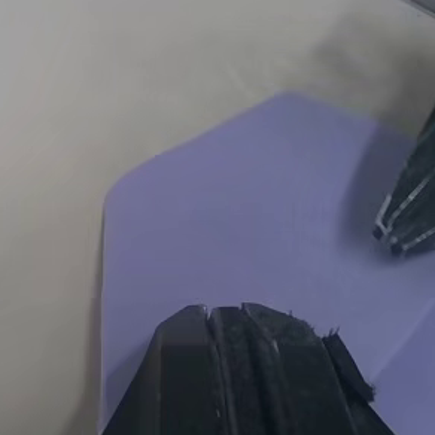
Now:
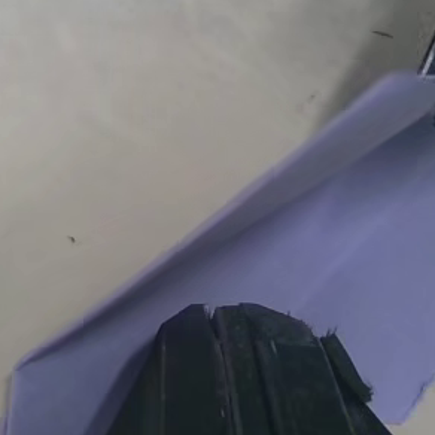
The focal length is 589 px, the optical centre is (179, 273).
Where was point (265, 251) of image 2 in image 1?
hidden
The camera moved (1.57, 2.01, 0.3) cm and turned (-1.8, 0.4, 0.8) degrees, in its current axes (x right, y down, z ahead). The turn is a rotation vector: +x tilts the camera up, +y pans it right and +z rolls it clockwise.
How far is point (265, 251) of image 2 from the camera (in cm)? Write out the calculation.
Same point in image 1: hidden, so can't triangulate
Estimated depth ≈ 11.4 cm
